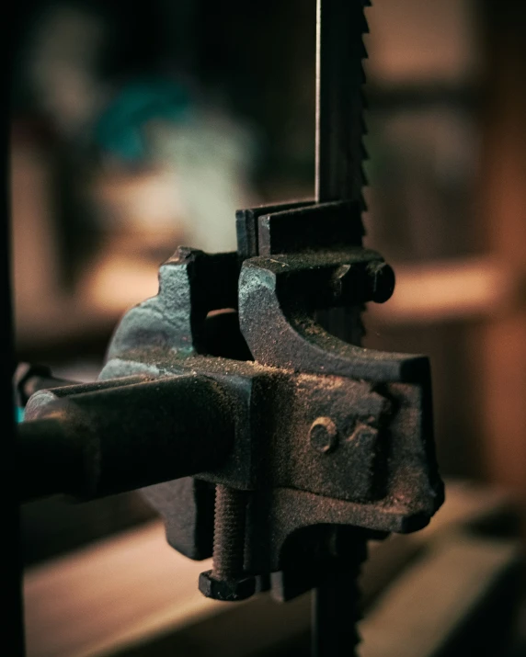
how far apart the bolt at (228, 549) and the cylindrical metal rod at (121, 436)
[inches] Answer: Around 3 inches, point to point.
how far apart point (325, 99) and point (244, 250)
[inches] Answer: Around 3 inches, point to point.
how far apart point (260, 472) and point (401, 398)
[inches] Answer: Around 2 inches, point to point.
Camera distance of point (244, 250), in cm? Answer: I'd say 48 centimeters.
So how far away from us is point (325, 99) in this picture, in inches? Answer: Estimated at 20 inches.
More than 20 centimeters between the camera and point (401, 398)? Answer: Yep
